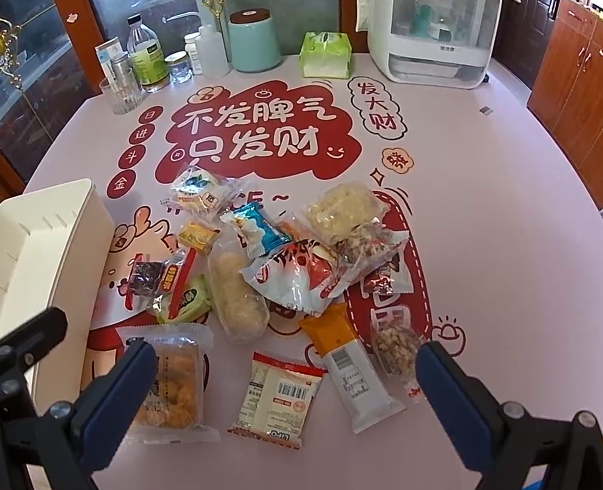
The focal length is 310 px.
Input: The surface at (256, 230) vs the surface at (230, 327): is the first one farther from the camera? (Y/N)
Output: Y
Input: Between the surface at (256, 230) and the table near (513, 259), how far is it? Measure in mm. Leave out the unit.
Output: 324
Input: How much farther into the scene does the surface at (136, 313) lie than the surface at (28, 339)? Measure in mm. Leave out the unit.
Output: 228
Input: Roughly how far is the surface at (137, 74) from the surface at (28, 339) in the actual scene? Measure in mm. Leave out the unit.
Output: 677
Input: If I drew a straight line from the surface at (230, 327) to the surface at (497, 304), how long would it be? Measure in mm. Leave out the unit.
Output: 293
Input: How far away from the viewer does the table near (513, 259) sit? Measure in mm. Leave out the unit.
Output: 332
